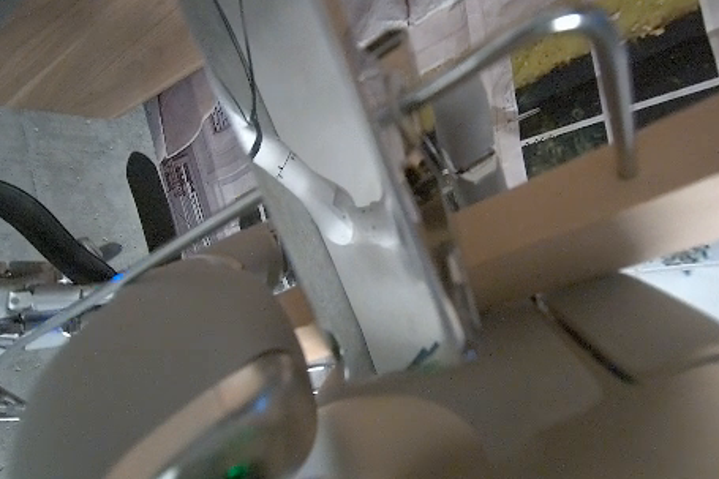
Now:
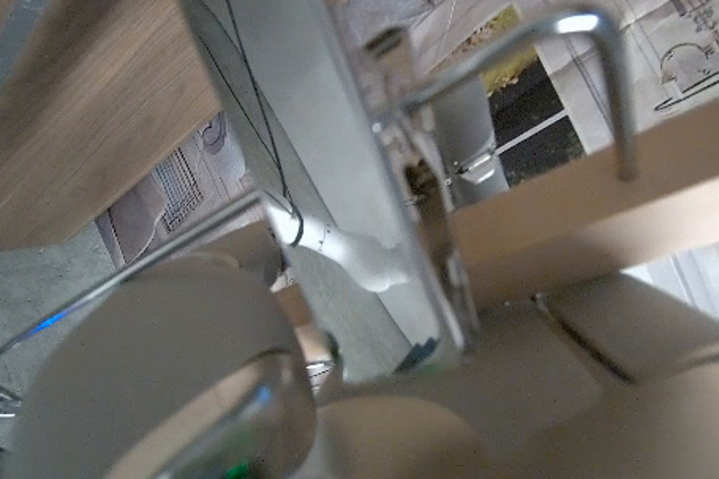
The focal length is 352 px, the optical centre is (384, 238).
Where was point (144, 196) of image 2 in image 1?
[196, 89]
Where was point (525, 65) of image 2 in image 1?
[677, 15]
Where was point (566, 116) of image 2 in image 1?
out of view
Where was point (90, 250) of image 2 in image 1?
[135, 135]
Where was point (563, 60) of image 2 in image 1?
out of view
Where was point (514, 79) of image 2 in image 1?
[658, 30]
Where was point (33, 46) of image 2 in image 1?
out of view
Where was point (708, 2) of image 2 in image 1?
out of view
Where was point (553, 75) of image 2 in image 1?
[714, 32]
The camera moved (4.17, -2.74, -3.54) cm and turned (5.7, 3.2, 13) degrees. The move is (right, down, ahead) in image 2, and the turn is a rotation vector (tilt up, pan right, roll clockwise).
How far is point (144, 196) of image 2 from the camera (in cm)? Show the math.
In image 1: (196, 89)
Lens distortion: small, but non-square pixels can throw off triangulation
Estimated depth ~ 72.1 cm
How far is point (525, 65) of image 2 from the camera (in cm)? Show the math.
In image 1: (677, 15)
Lens distortion: small, but non-square pixels can throw off triangulation
Estimated depth ~ 35.2 cm
